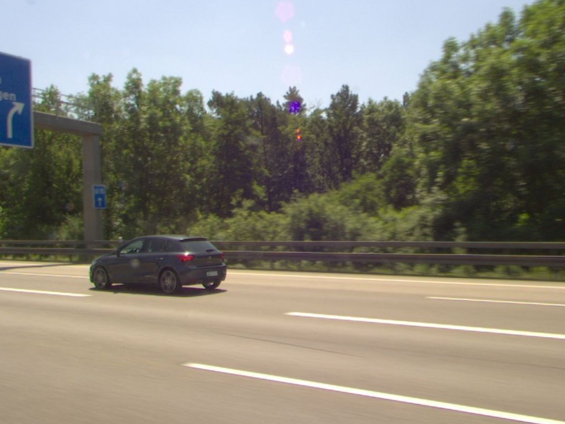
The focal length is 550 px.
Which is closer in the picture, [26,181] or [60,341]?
[60,341]

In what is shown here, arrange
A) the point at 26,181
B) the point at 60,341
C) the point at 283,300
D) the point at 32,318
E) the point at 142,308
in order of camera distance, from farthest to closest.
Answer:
the point at 26,181 → the point at 283,300 → the point at 142,308 → the point at 32,318 → the point at 60,341

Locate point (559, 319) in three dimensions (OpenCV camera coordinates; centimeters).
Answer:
(472, 176, 912)

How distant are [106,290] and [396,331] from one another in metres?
8.88

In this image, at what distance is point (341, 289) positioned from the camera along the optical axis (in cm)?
1444

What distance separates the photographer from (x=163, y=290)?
1458 centimetres

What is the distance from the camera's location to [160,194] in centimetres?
3977

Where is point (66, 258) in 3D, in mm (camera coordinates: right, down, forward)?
(-11736, 2462, 30249)

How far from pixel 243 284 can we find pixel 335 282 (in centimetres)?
377

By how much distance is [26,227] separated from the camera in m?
45.0

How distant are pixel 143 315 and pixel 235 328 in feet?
7.62

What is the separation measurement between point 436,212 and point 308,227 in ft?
21.7

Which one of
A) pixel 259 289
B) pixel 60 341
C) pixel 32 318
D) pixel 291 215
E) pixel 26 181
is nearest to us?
pixel 60 341

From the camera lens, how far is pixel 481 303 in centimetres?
1141

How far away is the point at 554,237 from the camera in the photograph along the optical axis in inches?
797

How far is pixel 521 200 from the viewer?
23993 millimetres

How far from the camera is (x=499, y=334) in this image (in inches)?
309

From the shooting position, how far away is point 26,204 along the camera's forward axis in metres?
47.0

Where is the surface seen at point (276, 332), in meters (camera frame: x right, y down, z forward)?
(-0.09, 1.76, 8.31)

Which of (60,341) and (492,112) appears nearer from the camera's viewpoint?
(60,341)

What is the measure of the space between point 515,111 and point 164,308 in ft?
56.8

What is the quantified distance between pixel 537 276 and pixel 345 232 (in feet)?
38.5
